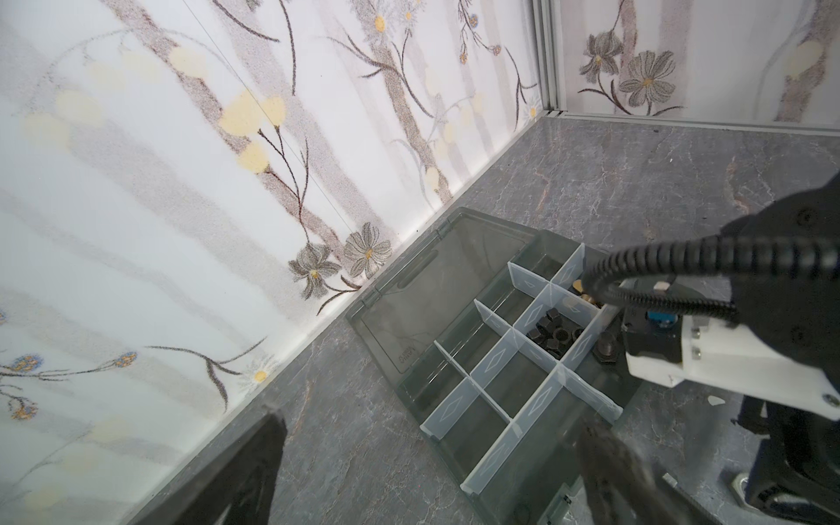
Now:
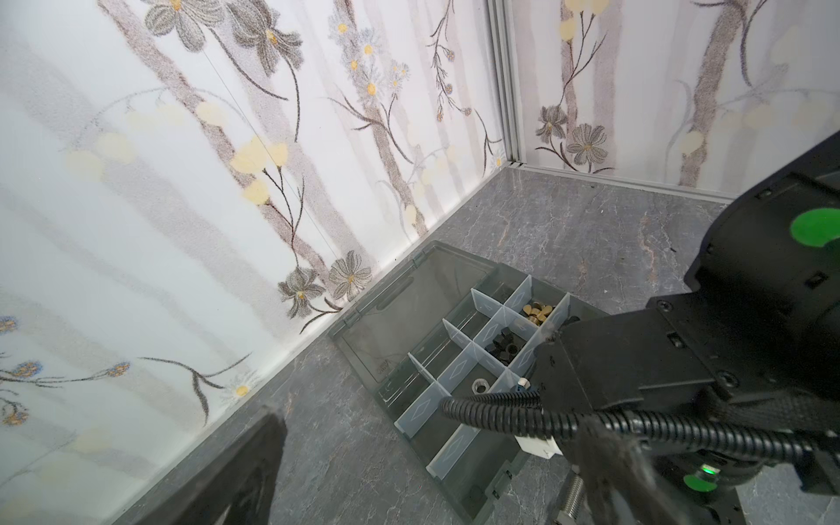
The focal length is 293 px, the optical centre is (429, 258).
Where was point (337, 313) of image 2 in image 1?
[356, 292]
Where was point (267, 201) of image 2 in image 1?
[266, 168]
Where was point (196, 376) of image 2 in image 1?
[209, 362]
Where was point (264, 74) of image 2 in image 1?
[247, 8]
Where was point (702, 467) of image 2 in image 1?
moved
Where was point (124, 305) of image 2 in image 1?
[120, 292]
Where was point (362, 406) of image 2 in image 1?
[384, 398]
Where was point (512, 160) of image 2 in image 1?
[549, 109]
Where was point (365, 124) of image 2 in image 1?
[375, 69]
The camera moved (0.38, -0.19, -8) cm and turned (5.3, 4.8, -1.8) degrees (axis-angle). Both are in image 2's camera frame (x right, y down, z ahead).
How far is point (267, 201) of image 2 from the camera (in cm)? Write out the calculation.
Match in image 1: (266, 168)
Lens distortion: small
With the camera's turn undone = (266, 168) rotated by (-5.3, -4.8, 1.8) degrees = (240, 188)
Parallax in x = 240 - 267 = -27 px
Pixels from centre = 240 - 429 = -189 px
Depth = (focal length · move right - pixels from centre · move ahead) / parallax = (293 · 0.38 - (-189) · (-8)) / (-27) = (111.34 - 1512) / (-27) = -1400.66 / (-27) = 51.9 cm
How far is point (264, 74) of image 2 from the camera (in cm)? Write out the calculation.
Match in image 1: (247, 8)
Lens distortion: small, but non-square pixels can throw off triangulation
Depth ≈ 46.1 cm
